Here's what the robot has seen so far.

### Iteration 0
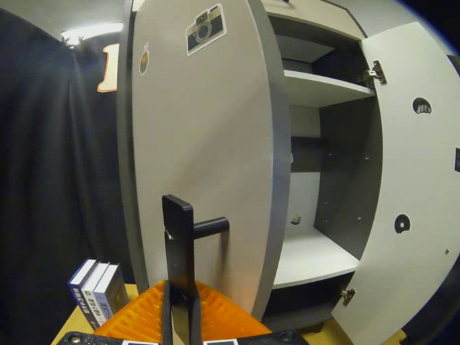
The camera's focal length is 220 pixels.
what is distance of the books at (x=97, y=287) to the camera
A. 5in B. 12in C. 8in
A

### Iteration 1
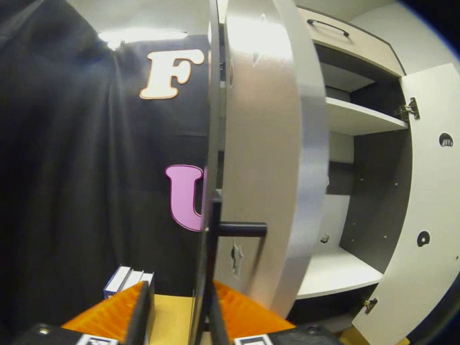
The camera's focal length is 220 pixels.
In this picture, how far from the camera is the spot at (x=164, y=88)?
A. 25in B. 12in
B
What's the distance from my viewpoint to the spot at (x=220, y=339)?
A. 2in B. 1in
A
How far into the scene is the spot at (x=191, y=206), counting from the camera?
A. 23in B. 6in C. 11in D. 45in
C

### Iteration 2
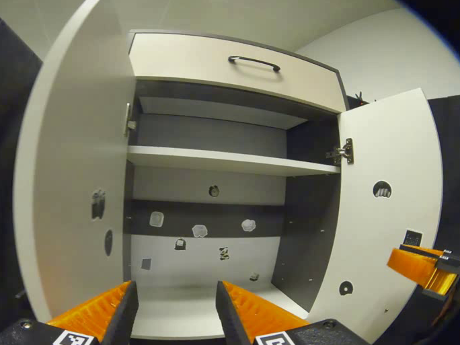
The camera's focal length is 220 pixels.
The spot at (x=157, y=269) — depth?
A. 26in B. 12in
B
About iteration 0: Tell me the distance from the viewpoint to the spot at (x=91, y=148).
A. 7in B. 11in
B
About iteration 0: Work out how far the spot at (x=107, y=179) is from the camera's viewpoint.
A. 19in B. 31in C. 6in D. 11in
D
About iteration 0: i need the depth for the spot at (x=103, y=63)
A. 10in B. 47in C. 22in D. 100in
A
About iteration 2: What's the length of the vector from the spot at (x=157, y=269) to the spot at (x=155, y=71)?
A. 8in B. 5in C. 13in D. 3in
C
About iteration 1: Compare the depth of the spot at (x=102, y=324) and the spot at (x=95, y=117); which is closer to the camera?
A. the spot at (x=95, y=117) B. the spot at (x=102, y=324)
B
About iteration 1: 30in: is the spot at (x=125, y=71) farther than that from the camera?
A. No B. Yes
A
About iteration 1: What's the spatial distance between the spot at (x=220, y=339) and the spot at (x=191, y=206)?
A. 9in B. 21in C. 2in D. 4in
A
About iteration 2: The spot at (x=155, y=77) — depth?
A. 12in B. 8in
B
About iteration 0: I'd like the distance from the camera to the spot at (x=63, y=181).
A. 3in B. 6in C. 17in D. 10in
D
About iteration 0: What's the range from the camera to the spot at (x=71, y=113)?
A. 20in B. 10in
B
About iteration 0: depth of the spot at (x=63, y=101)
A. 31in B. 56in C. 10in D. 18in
C
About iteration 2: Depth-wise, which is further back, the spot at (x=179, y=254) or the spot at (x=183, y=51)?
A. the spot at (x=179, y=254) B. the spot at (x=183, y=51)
A
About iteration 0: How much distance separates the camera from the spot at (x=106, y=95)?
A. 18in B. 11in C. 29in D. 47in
B
